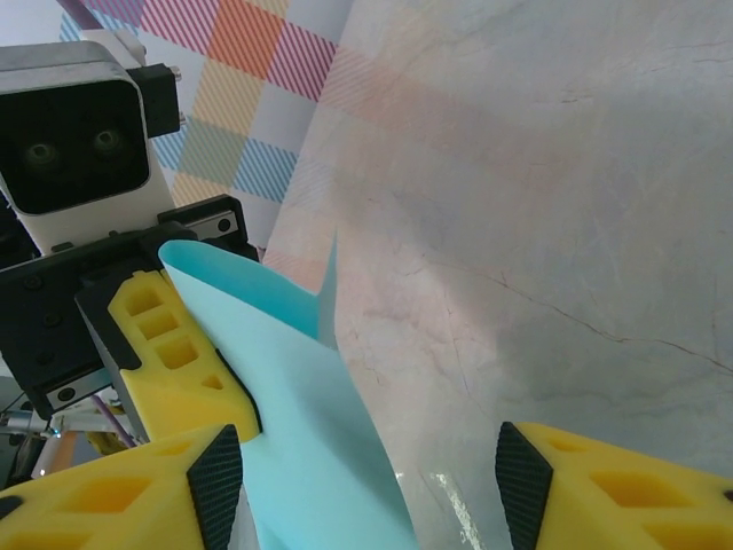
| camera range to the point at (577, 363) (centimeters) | 15.1 |
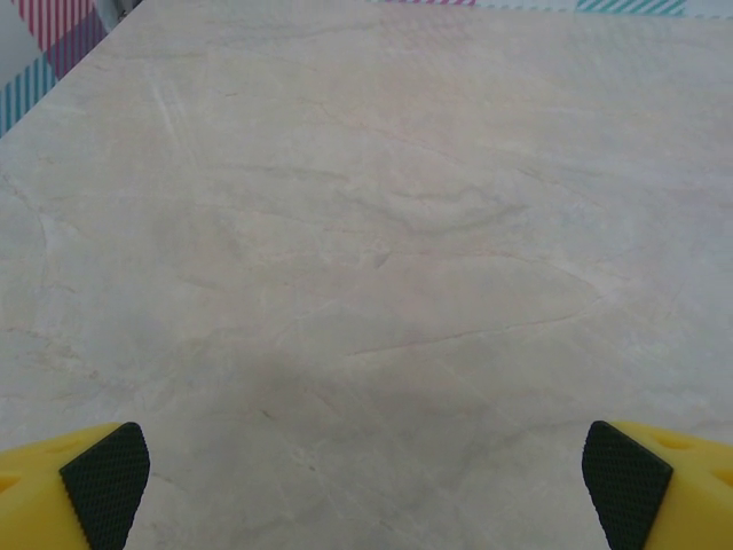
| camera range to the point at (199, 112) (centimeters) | 29.9 |
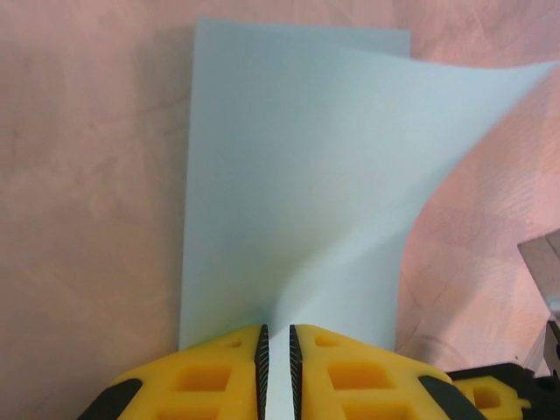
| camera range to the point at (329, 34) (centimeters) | 8.6 |
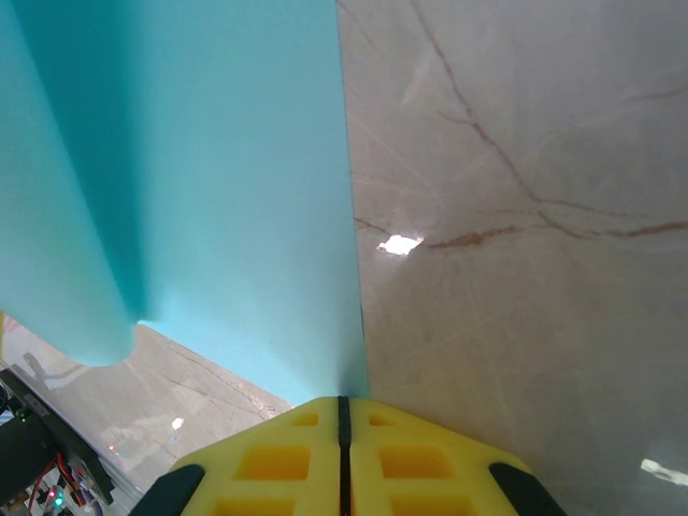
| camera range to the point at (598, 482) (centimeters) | 6.3 |
